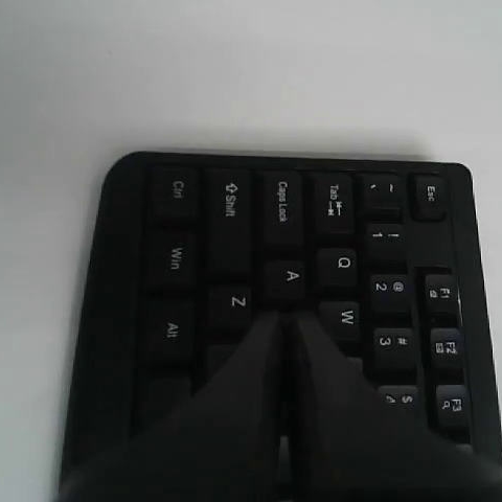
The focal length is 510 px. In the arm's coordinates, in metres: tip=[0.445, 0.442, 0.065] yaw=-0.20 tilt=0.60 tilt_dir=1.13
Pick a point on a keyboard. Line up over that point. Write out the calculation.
Keyboard: pixel (209, 240)
Where the gripper would land: (247, 363)
Offset right in the picture ≈ -0.017 m
Offset up in the picture ≈ 0.043 m
Picture right, in the arm's axes = (cos(yaw), sin(yaw)) = (cos(-0.20), sin(-0.20)) = (0.980, -0.199)
Picture up, in the arm's axes = (-sin(yaw), cos(yaw)) = (0.199, 0.980)
Move = offset right × picture right + offset up × picture up = -0.017 × (0.980, -0.199) + 0.043 × (0.199, 0.980) = (-0.008, 0.046) m
Target = tip + move = (0.445, 0.442) + (-0.008, 0.046) = (0.437, 0.488) m
Length of the move = √((-0.008)² + 0.046²) = 0.047 m
Already lined up (within 0.02 m)? 0.047 ≥ 0.02, so no
